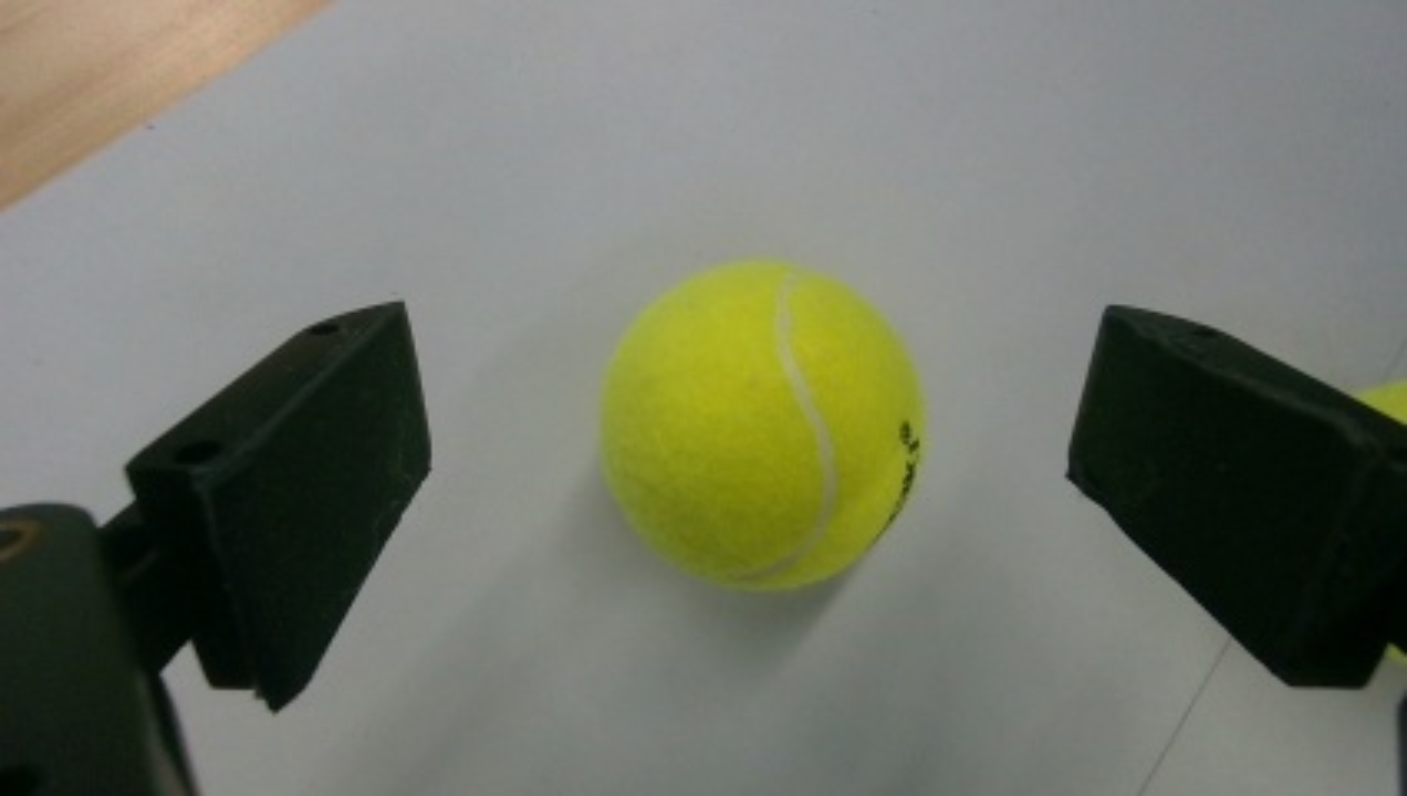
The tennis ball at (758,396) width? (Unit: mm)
60 millimetres.

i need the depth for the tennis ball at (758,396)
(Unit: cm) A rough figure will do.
12 centimetres.

